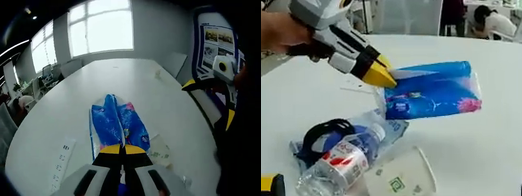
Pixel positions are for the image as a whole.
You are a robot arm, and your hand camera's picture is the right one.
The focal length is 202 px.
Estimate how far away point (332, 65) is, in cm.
24.4
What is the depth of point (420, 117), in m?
0.27
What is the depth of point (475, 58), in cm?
77.0
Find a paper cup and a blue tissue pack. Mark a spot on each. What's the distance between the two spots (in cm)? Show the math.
Paper cup: pixel (401, 179), depth ≈ 23.7 cm
Blue tissue pack: pixel (430, 94), depth ≈ 27.8 cm
Offset in the image plane ≈ 11.5 cm
Depth offset = 27.8 − 23.7 = 4.1 cm
Total distance = √(offset in the image plane² + depth offset²) = √(11.5² + 4.1²) = 12.2 cm
